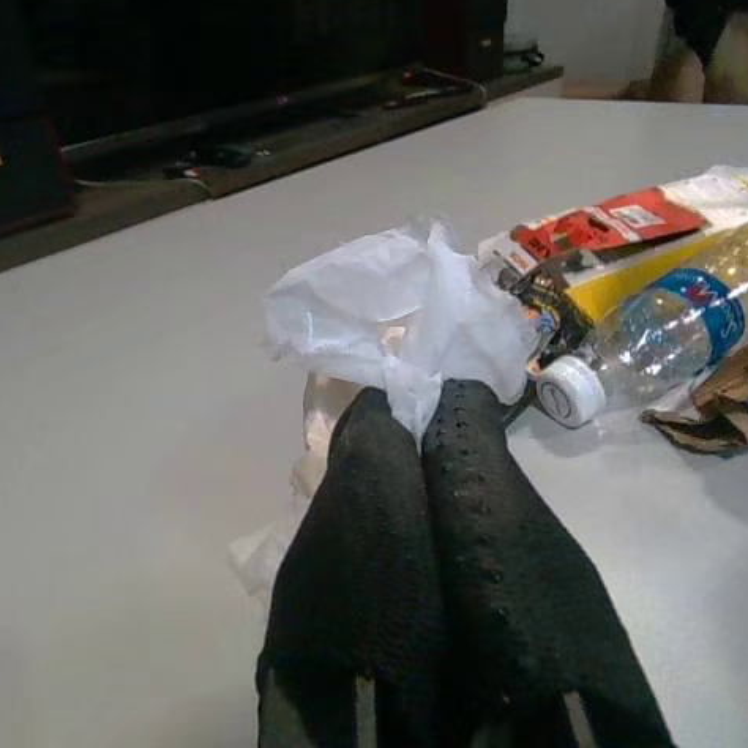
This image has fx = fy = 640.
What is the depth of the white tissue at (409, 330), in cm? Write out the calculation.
True size ≈ 3.3 cm
Endpoints: (311, 370), (503, 292)
Size in the image = sqrt((503 - 311)^2 + (370 - 292)^2) = 207 px
Depth = focal length * true size / size in the image = 640 * 3.3 / 207 = 10.2 cm
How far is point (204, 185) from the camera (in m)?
1.13
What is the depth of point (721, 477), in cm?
26.0
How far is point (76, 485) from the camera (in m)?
0.29
